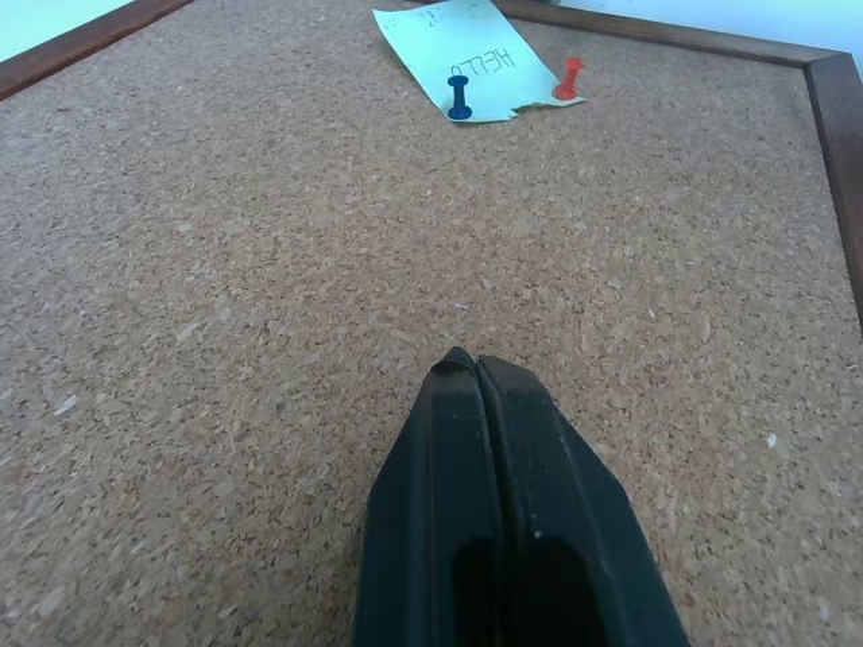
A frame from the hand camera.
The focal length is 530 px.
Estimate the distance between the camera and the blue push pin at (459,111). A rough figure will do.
Roughly 17 cm from the viewpoint.
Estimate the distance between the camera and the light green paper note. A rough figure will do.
Approximately 20 cm.
